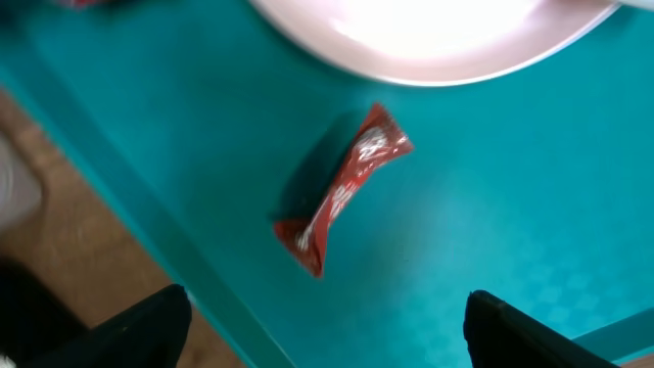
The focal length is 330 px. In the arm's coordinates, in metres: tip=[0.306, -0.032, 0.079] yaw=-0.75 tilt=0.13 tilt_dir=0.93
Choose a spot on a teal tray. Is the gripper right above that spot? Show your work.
Teal tray: pixel (202, 121)
Going straight down, the gripper lands at: (328, 210)
Error right in the image ≈ -0.062 m
Error up in the image ≈ 0.040 m
Image right, in the arm's axes = (cos(yaw), sin(yaw)) = (cos(-0.75), sin(-0.75)) = (0.732, -0.682)
Image up, in the arm's axes = (-sin(yaw), cos(yaw)) = (0.682, 0.732)
Move = error right * image right + error up * image up = -0.062 * (0.732, -0.682) + 0.040 * (0.682, 0.732) = (-0.018, 0.072) m
Goal = tip + move = (0.306, -0.032) + (-0.018, 0.072) = (0.288, 0.040) m
Length of the move = sqrt((-0.018)^2 + 0.072^2) = 0.074 m
Lined up (within 0.02 m)? 0.074 >= 0.02, so no
